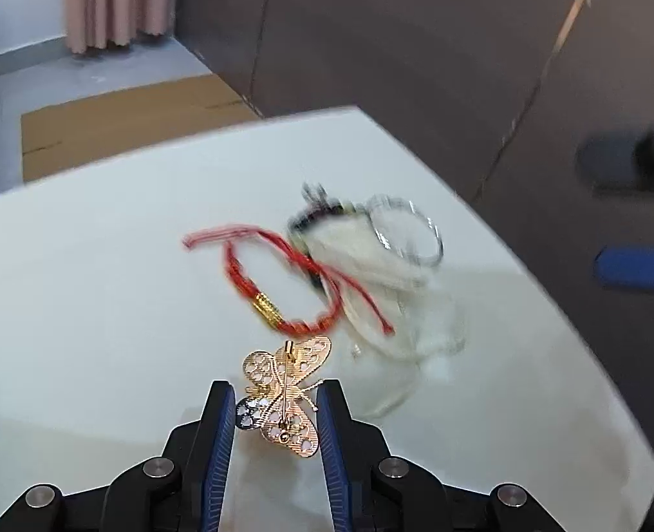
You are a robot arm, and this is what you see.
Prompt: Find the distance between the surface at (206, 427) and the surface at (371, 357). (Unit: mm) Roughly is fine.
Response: 96

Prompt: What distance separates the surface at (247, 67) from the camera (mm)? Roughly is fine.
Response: 1050

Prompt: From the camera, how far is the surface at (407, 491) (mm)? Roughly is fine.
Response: 68

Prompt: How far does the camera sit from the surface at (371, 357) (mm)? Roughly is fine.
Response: 170

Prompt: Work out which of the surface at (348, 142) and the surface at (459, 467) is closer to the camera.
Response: surface at (459, 467)

